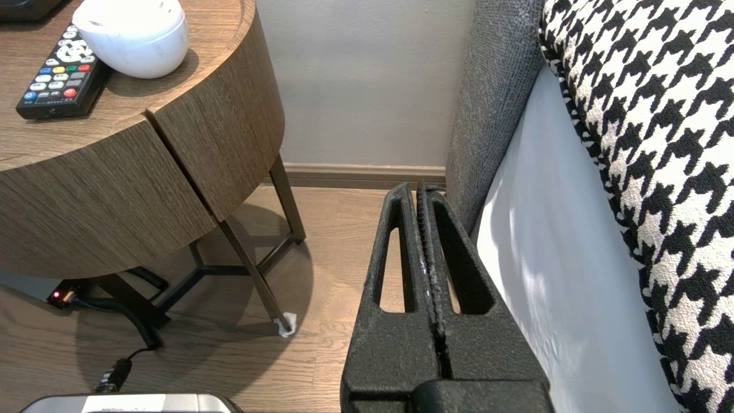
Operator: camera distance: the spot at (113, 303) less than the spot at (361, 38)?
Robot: no
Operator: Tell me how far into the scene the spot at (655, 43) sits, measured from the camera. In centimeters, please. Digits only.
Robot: 19.1
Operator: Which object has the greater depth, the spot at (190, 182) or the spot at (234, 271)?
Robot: spot at (234, 271)
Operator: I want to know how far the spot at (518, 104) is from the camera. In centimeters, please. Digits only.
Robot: 35.7
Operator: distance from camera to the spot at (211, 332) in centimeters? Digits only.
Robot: 75.5
